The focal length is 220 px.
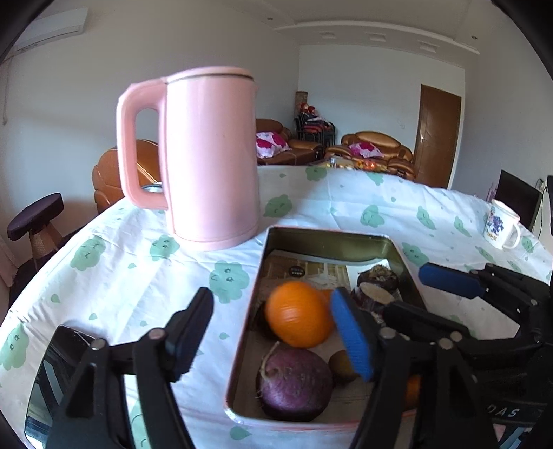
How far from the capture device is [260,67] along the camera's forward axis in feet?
9.81

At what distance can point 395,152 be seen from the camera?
321.2 cm

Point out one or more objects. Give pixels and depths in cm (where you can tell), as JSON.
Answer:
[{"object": "purple onion", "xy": [295, 382], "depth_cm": 9.2}, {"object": "blurred orange", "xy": [299, 319], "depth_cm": 11.9}, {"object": "white mug", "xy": [502, 226]}, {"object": "tall pink kettle", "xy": [211, 154], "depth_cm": 22.7}, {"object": "metal tin", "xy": [327, 238], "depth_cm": 24.7}, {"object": "dark flat phone-like slab", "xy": [57, 375]}]

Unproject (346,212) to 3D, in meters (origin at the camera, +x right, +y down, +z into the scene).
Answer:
(0.129, -0.023, 0.382)

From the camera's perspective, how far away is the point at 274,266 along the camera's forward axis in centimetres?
24.4

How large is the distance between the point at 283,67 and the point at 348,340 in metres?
4.64

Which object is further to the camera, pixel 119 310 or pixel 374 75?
pixel 374 75

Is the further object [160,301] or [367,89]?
[367,89]

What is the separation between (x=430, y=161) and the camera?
10.831ft

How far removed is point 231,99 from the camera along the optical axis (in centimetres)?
20.8

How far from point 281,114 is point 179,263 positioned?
4.27m

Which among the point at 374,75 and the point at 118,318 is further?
the point at 374,75

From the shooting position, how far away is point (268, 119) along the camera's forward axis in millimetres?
3513

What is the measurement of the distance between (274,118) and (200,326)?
4.17m

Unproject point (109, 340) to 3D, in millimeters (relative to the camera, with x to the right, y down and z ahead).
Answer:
(-158, 107, 135)

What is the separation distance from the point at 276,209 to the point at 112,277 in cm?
28.1

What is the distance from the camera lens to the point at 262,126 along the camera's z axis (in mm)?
3119

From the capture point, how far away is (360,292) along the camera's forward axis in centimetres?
16.5
